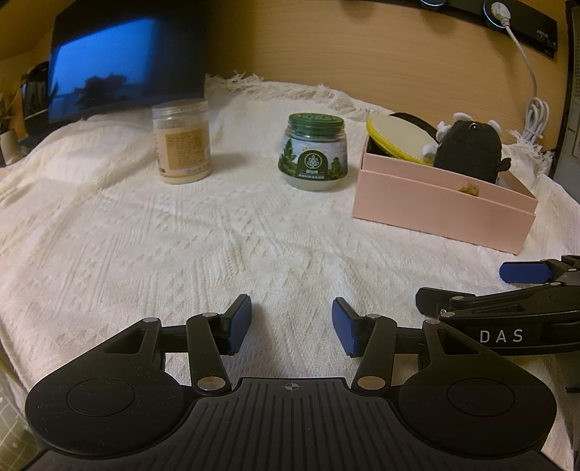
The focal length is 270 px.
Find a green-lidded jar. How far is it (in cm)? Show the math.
Pixel: (313, 162)
Edges: (281, 151), (347, 151)
Size in pixels = 347 - 281 = 66 px
Real size ≈ 7.5 cm
Distance from the camera = focal length × real size / size in pixels = 270 × 7.5 / 66 = 30.7 cm
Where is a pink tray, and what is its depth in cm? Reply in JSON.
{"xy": [401, 193], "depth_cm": 23.6}
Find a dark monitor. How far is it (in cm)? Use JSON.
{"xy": [154, 67], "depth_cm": 41.0}
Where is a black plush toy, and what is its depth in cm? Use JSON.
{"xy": [470, 146], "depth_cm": 20.8}
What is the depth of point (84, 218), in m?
0.24
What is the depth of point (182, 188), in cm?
31.0
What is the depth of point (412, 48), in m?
0.36
